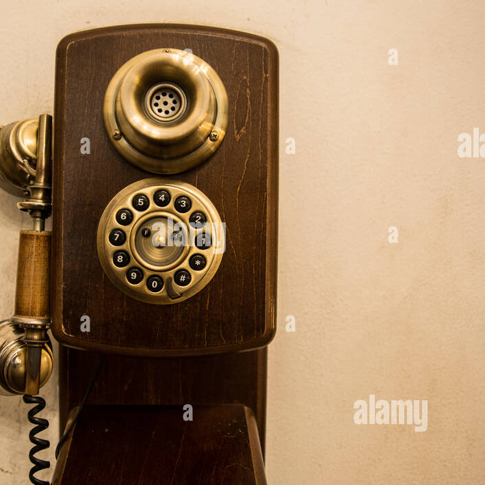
I'm about to grab the round dial plate. How wide is it?
88 mm
